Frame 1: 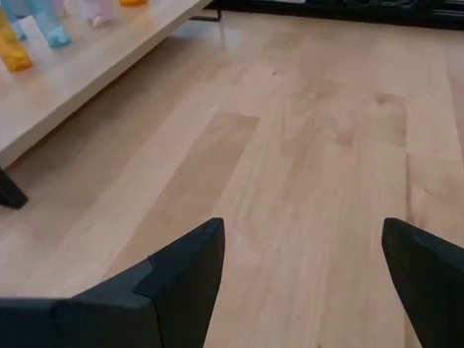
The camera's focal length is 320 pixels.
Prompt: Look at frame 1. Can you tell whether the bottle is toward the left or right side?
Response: Left

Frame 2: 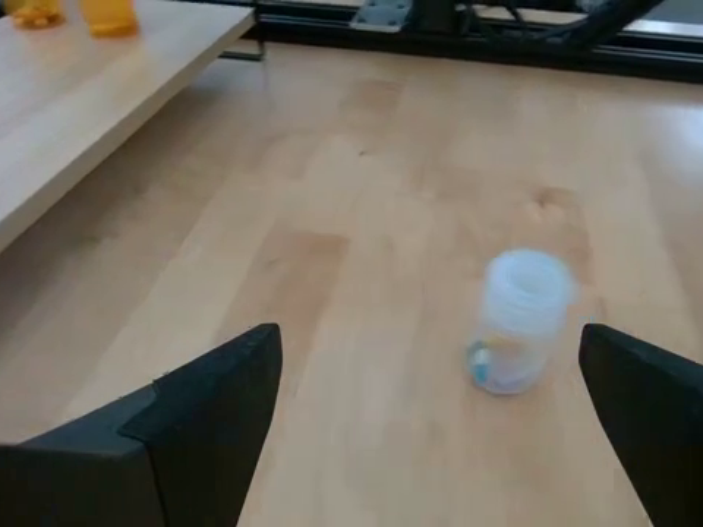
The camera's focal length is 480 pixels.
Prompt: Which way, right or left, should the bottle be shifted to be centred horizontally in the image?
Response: Left

